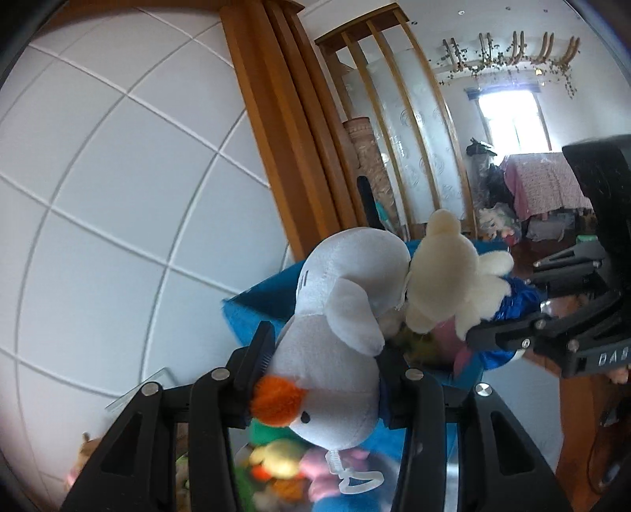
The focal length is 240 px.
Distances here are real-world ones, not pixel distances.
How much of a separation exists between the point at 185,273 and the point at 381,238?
2.234 ft

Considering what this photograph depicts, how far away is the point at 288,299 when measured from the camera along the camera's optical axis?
713mm

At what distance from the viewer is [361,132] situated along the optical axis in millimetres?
1177

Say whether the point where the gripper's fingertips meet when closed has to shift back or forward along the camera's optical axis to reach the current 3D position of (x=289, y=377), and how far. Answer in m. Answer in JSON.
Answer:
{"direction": "back", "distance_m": 0.051}

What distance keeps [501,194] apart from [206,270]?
12.427ft

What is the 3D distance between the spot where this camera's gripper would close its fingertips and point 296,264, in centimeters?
61.1

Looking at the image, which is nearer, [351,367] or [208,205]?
[351,367]

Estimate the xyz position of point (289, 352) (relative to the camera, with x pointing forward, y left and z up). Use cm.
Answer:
(8.7, 0.9, -3.2)

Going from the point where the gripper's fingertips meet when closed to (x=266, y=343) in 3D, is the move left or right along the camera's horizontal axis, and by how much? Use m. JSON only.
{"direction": "left", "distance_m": 0.020}

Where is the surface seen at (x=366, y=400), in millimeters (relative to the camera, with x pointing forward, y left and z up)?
(76, -19, -48)

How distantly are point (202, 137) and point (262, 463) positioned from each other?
36.57 inches

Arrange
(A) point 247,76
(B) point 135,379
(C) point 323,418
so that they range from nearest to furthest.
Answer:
1. (C) point 323,418
2. (B) point 135,379
3. (A) point 247,76

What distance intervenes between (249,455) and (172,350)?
0.389 meters

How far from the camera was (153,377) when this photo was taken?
0.539m

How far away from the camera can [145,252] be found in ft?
1.838

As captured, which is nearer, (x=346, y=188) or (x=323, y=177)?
(x=323, y=177)

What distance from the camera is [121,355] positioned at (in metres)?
0.480

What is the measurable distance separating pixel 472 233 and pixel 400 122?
0.839 metres

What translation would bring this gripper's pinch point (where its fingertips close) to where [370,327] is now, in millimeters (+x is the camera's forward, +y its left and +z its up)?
(-40, -22, 11)

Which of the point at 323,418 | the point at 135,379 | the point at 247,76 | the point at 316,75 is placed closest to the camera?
the point at 323,418

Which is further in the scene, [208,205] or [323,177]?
[323,177]

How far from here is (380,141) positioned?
1381 millimetres

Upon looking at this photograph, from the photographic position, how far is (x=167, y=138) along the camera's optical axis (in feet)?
1.919

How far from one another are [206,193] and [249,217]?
0.184 m

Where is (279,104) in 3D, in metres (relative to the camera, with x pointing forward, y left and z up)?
(0.785, 0.137, 0.628)

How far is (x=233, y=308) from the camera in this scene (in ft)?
1.712

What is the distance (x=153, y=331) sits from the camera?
22.25 inches
